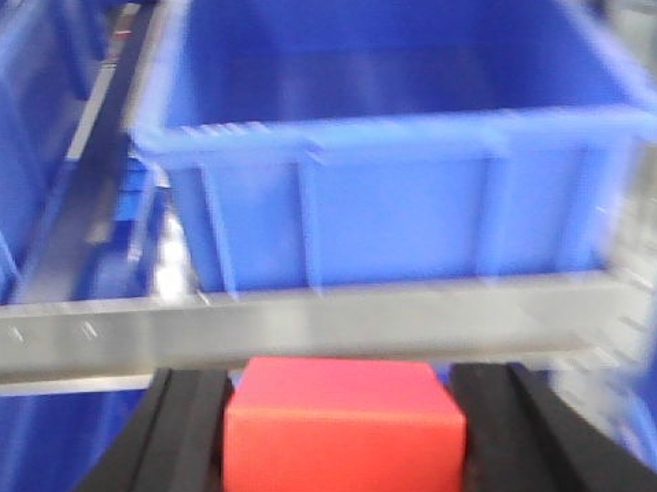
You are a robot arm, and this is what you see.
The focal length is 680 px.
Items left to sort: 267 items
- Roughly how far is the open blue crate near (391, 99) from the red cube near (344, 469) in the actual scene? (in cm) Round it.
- Roughly 72 cm in a straight line.
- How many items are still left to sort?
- There are 267 items left to sort.
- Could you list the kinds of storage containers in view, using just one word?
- Bins
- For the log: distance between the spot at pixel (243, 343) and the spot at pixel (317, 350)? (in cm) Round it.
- It comes to 6 cm.
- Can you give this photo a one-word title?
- Gripped
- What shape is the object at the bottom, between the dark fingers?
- It is a blocky shape with a roughly rectangular front face and slightly rounded corners.
